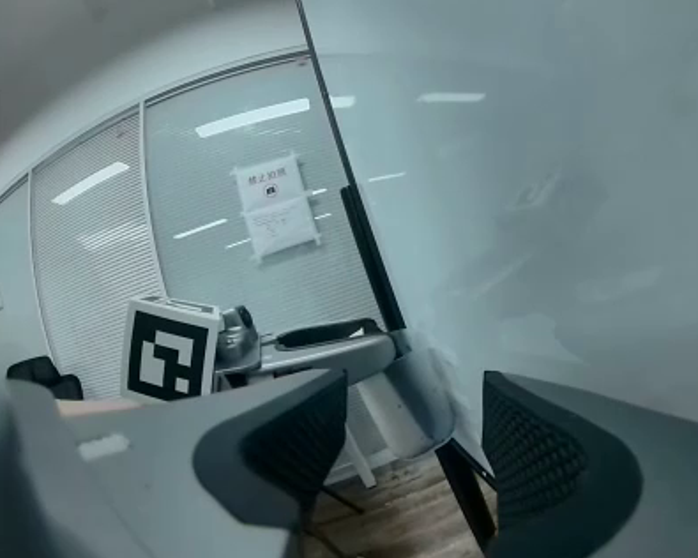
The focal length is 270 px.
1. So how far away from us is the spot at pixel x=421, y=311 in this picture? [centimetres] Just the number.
22.1
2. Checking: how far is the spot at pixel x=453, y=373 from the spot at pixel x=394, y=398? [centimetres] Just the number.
5.1
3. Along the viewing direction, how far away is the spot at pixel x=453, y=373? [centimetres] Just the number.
19.5
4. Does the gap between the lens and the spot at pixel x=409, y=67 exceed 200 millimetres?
nope
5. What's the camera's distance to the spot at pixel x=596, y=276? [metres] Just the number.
0.058
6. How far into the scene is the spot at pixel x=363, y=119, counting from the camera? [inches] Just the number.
7.9
